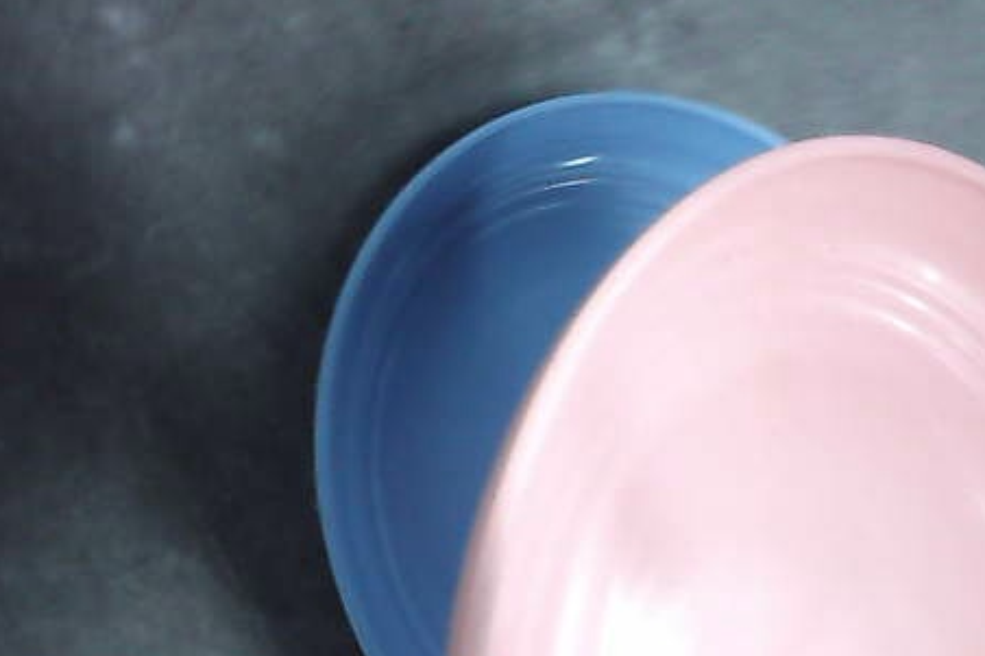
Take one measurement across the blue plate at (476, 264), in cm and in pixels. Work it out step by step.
True size ≈ 14.3 cm
Edges: (331, 563), (637, 93)
Apparent size = √((637 - 331)² + (563 - 93)²) = 561 px
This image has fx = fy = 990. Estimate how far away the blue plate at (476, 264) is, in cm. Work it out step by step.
Depth = focal length × true size / apparent size = 990 × 14.3 / 561 = 25.2 cm
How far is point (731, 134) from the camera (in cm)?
26.9
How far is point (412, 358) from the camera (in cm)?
24.9
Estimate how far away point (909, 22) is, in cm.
34.9
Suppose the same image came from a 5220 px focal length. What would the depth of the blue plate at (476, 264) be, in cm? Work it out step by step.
Depth = focal length × true size / apparent size = 5220 × 14.3 / 561 = 133.1 cm
